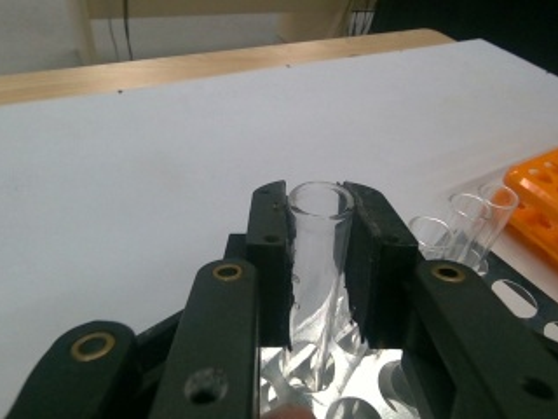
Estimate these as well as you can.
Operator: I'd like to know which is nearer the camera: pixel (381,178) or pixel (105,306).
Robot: It's pixel (105,306).
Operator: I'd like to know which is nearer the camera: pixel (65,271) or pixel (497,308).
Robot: It's pixel (497,308).
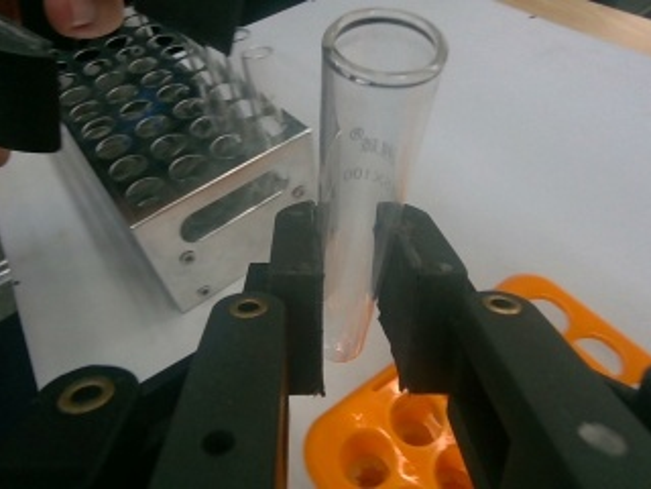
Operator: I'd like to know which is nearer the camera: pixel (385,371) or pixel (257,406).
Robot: It's pixel (257,406).
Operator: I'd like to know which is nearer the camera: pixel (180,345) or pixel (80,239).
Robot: It's pixel (180,345).
